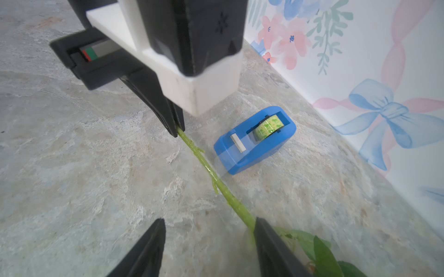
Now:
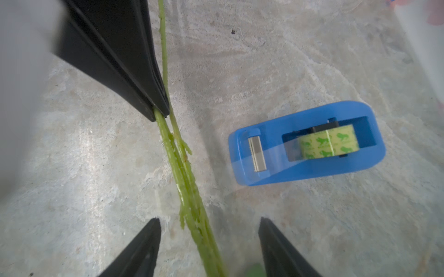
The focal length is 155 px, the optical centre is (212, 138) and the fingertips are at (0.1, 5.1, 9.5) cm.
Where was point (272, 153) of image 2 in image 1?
[244, 140]
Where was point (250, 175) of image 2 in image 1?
[238, 158]
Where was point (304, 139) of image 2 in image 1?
[258, 129]
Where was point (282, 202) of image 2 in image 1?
[260, 177]
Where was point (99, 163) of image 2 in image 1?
[121, 193]
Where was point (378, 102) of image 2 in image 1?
[284, 108]
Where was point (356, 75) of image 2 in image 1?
[268, 97]
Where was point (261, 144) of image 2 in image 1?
[237, 136]
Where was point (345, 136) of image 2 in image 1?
[276, 120]
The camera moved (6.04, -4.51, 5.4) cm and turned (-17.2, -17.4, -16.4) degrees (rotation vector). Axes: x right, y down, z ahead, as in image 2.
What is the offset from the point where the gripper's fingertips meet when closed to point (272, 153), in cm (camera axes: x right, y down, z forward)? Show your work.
In image 1: (244, 140)
Lens distortion: small
With the camera's turn undone = (244, 140) rotated by (17.2, 17.4, 16.4) degrees = (305, 108)
Shift in y = 108 - 153 = -45 px
Pixels from centre = 108 - 138 = -30 px
Depth = (focal length * move down - pixels from centre * move ahead) / shift = (155 * (-4.51) - (-30) * 5.4) / (-45) = (-699.05 - (-162)) / (-45) = -537.05 / (-45) = 11.9 cm
Right of the camera = (x - centre x) * depth / focal length = (272 - 212) * 11.9 / 155 = 4.6 cm
Down from the camera = (y - centre y) * depth / focal length = (153 - 138) * 11.9 / 155 = 1.2 cm
Offset = (right, down, depth) - fingertips = (4.6, 1.2, 11.9) - (0.1, 5.1, 9.5) = (4.5, -3.9, 2.4) cm
Between the fingers? no
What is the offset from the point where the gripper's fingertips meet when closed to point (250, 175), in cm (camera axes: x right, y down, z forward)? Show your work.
In image 1: (238, 158)
Lens distortion: small
With the camera's turn undone = (238, 158) rotated by (17.2, 17.4, 16.4) degrees = (290, 126)
Shift in y = 126 - 175 = -49 px
Pixels from centre = 126 - 138 = -12 px
Depth = (focal length * move down - pixels from centre * move ahead) / shift = (155 * (-4.51) - (-12) * 5.4) / (-49) = (-699.05 - (-64.8)) / (-49) = -634.25 / (-49) = 12.9 cm
Right of the camera ~ 3.2 cm
Down from the camera ~ 2.9 cm
Offset = (right, down, depth) - fingertips = (3.2, 2.9, 12.9) - (0.1, 5.1, 9.5) = (3.1, -2.2, 3.4) cm
Between the fingers? no
